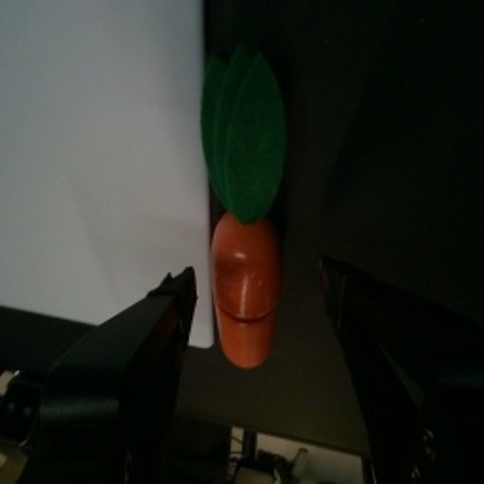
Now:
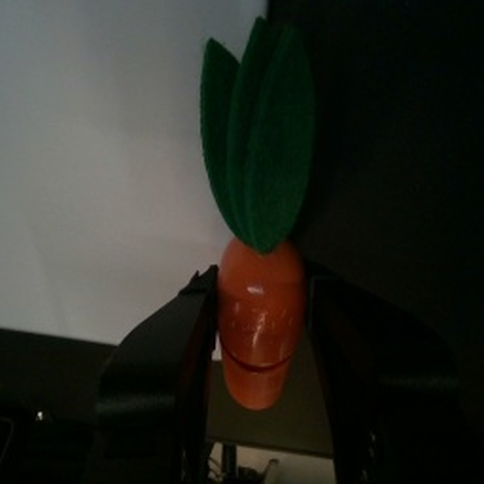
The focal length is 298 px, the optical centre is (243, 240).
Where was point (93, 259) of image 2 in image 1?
[94, 254]
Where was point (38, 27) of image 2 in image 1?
[39, 77]
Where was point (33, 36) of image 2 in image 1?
[36, 84]
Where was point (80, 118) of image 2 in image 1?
[74, 143]
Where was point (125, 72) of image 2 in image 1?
[103, 109]
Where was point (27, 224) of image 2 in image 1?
[43, 224]
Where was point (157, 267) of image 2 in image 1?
[144, 262]
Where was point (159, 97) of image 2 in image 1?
[130, 127]
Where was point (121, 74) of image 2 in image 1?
[100, 110]
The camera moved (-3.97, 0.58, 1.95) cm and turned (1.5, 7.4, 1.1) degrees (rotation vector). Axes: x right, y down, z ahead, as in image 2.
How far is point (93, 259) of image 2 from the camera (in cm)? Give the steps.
Match in image 1: (94, 254)
Lens distortion: small
With the camera's turn undone = (94, 254) rotated by (-1.5, -7.4, -1.1) degrees = (42, 267)
Shift in x = 42 - 93 = -51 px
Pixels from centre = 42 - 243 = -201 px
Depth = (focal length * move right - pixels from centre * move ahead) / shift = (298 * (-3.97) - (-201) * 1.95) / (-51) = (-1183.06 - (-391.95)) / (-51) = -791.11 / (-51) = 15.5 cm
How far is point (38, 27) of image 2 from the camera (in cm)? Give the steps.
Match in image 1: (39, 77)
Lens distortion: small, but non-square pixels can throw off triangulation
Depth by eye ~ 10.6 cm
